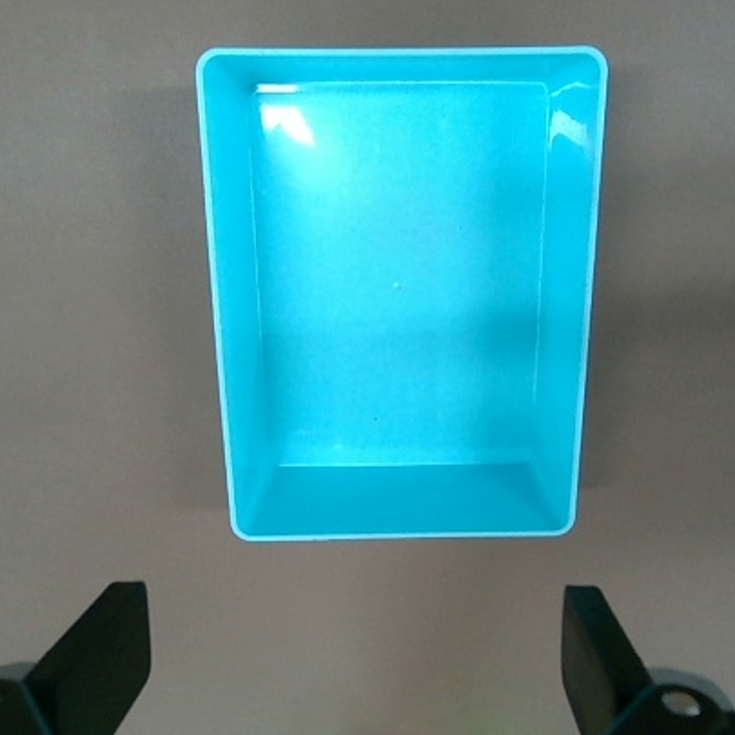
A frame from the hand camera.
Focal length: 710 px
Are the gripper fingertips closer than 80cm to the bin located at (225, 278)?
Yes.
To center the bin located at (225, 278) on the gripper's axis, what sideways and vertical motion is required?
10.4cm to the left, 8.9cm up.
